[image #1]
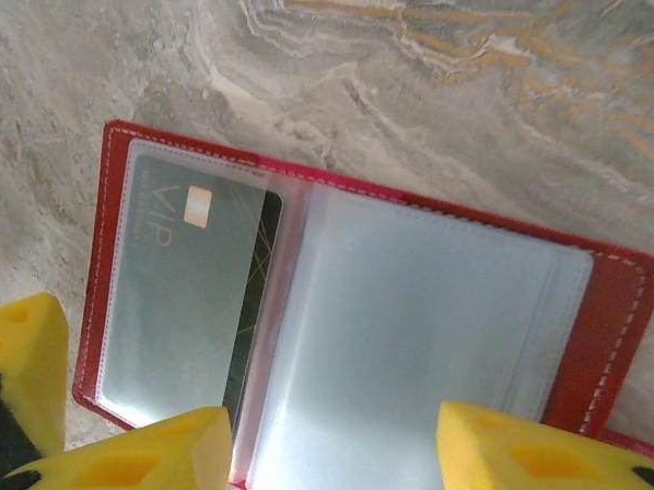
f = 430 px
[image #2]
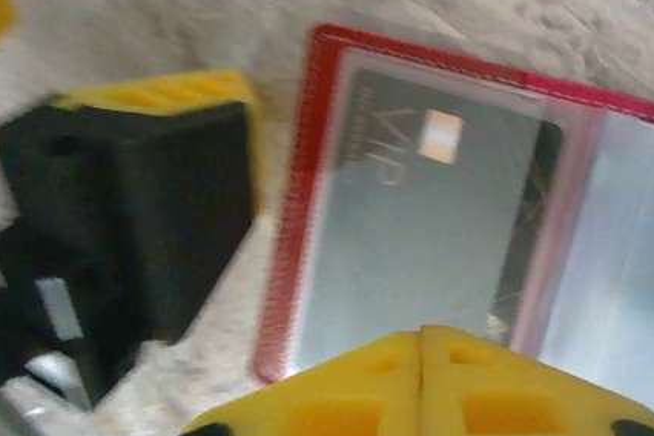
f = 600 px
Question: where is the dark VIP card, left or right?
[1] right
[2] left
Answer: [1]

